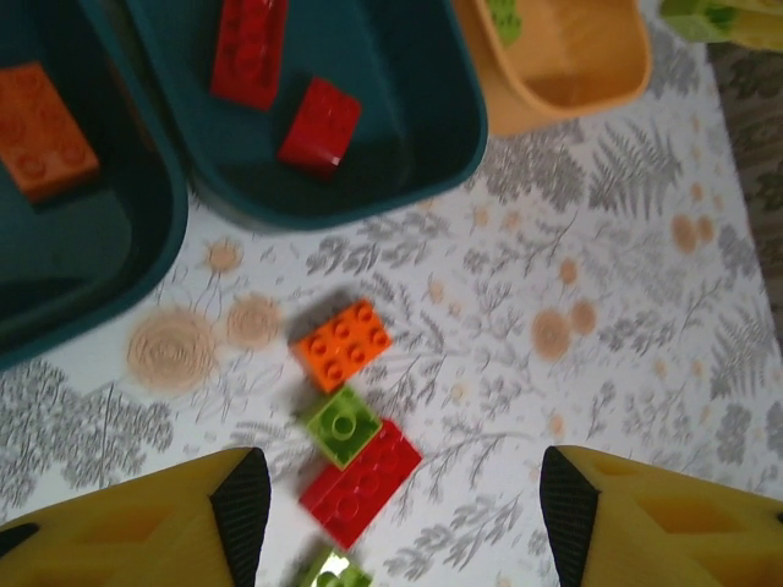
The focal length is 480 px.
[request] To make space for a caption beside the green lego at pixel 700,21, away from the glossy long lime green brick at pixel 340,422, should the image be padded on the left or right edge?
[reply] right
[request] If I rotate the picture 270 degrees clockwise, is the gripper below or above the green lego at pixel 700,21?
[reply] below
